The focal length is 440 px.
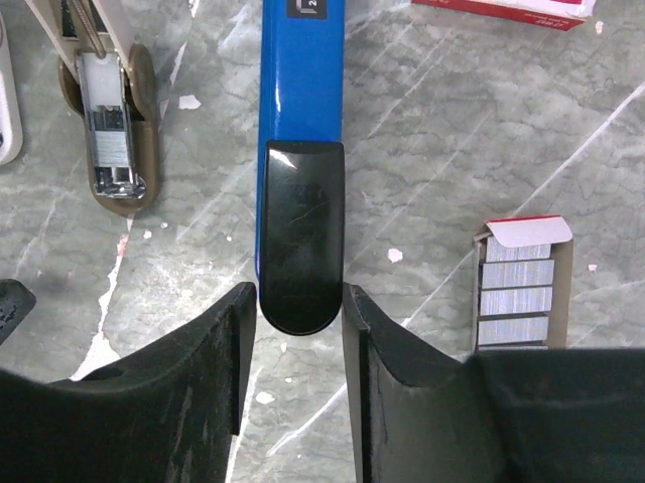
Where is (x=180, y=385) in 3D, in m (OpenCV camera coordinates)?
(-0.023, 0.024, 0.072)

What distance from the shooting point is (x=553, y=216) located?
0.193 meters

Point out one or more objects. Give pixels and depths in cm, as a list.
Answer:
- black cap [301,242]: 13.8 cm
- staples [518,287]: 20.5 cm

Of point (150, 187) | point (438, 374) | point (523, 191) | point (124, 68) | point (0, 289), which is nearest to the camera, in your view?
point (438, 374)

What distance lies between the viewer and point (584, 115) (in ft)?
0.643

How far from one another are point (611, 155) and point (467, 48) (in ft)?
0.277

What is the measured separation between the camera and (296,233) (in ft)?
0.450

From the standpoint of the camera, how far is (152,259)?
7.69 inches

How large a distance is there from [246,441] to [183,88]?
0.560 feet

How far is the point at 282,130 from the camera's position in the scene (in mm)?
139

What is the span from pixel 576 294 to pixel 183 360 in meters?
0.202

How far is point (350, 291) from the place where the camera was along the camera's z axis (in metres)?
0.132

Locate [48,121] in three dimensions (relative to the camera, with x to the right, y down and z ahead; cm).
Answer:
(-11.4, -5.0, 17.9)

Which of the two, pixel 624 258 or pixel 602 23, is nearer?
pixel 602 23

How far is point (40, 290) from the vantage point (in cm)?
19.5

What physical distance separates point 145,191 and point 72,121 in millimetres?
43

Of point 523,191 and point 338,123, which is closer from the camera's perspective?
point 338,123

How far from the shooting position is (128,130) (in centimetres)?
16.5
